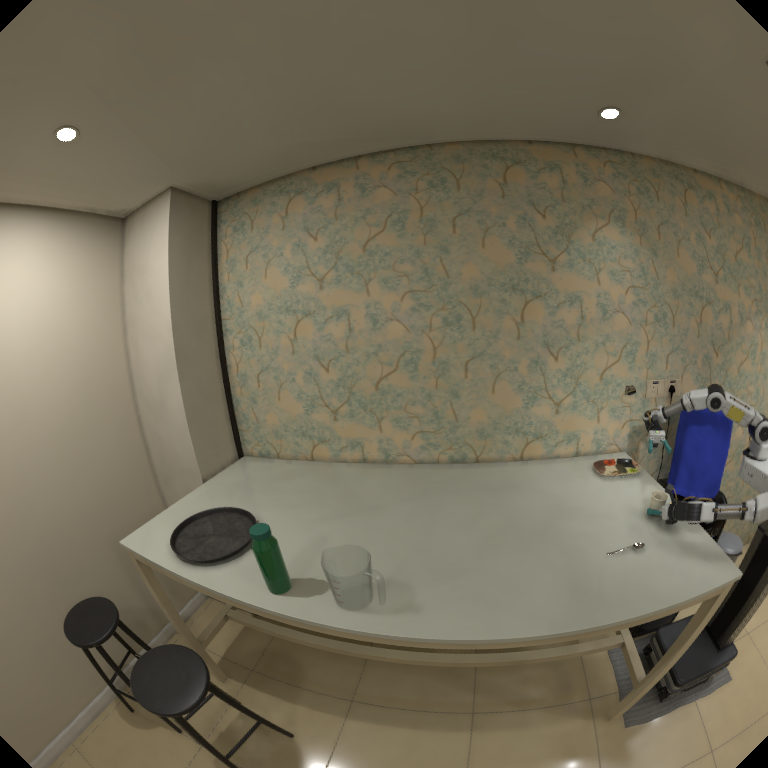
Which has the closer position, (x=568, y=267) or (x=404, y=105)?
(x=404, y=105)

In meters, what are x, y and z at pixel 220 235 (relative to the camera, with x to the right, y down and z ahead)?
(-0.925, -0.840, 1.472)

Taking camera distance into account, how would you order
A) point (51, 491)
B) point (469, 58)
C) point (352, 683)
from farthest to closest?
1. point (352, 683)
2. point (51, 491)
3. point (469, 58)

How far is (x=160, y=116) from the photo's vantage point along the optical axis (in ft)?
1.963

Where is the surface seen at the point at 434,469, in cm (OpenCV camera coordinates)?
(23.3, 39.4, 139.9)

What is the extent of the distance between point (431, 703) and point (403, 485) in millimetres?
1197

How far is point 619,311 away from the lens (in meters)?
1.122

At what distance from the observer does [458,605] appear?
0.624 meters

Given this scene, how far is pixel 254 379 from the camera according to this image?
1589 millimetres

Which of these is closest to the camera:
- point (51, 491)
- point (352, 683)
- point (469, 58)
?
point (469, 58)

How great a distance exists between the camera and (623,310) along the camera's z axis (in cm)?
111.5

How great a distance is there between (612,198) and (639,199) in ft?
0.562

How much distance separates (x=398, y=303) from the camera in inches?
53.03

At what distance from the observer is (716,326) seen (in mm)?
968

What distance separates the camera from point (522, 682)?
96.9 cm

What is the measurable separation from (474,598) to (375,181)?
1.621 metres

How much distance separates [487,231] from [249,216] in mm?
1213

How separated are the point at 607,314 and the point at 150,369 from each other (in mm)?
2243

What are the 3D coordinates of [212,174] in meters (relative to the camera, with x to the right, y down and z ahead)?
(-0.836, -1.021, 1.130)

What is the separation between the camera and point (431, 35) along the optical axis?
480mm

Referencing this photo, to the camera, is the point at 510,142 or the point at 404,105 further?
the point at 510,142

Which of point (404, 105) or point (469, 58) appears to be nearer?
point (469, 58)

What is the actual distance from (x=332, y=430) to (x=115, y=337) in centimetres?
134.6
